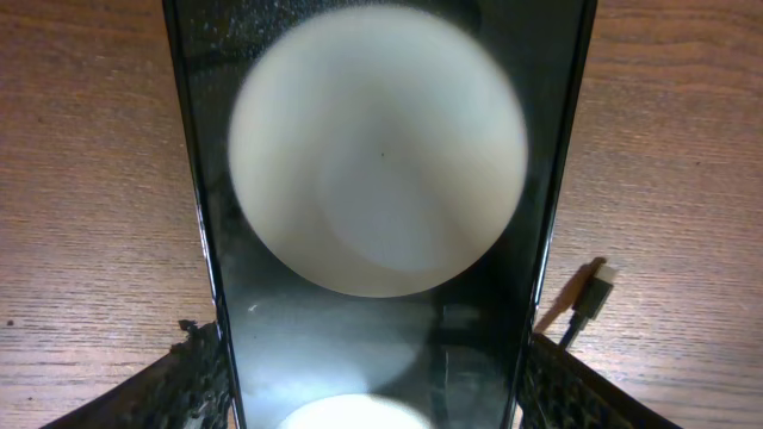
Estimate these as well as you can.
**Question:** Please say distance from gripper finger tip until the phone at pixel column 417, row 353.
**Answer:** 1.2 centimetres.

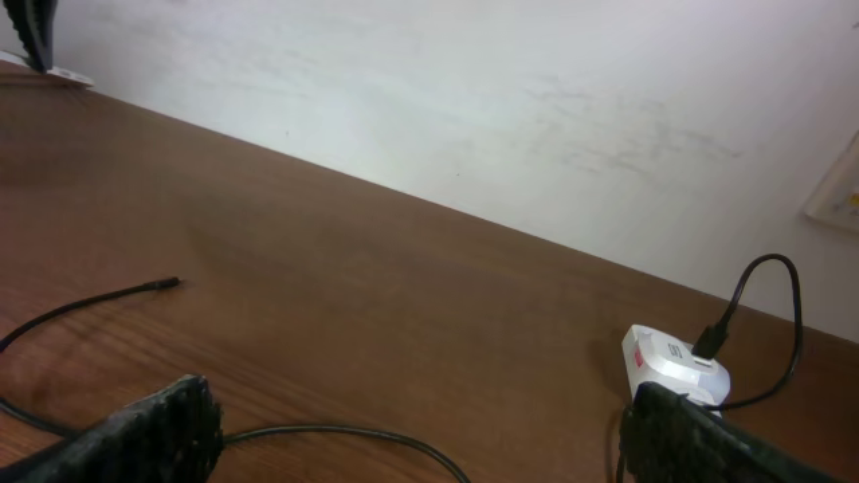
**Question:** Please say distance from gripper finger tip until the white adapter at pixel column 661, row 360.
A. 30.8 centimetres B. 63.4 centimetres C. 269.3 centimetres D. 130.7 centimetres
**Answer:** A

